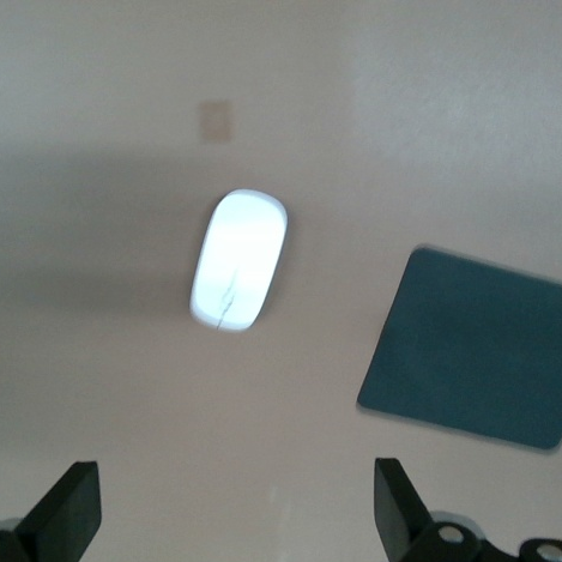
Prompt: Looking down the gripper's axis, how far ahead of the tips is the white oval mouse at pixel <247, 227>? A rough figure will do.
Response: 0.21 meters

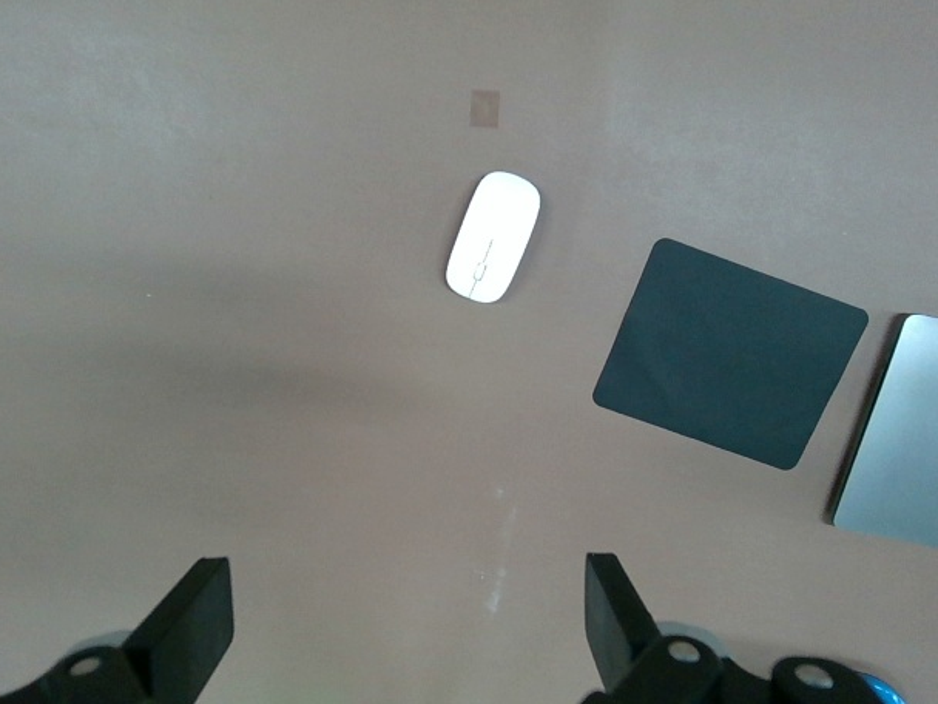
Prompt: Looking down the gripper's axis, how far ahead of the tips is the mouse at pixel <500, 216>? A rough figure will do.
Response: 0.36 meters

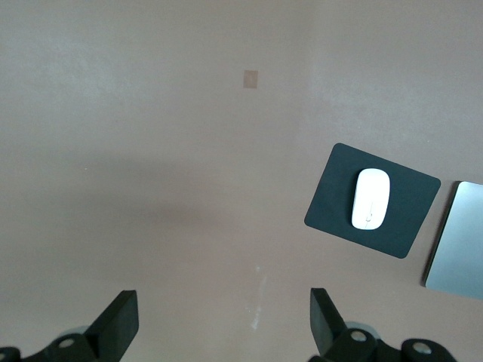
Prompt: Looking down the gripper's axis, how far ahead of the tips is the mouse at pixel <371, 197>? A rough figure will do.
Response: 0.34 meters

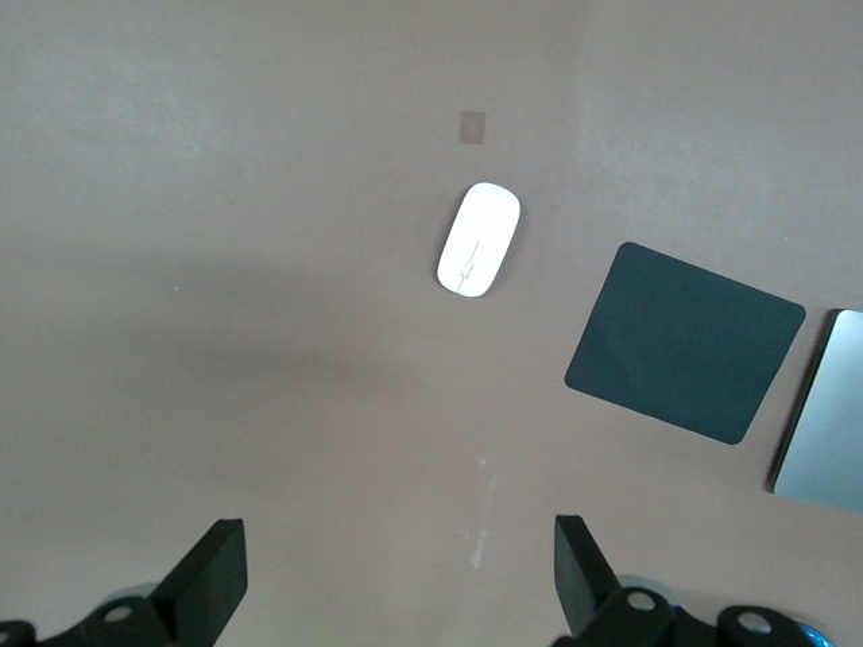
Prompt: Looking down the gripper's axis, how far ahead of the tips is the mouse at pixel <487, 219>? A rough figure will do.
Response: 0.36 meters

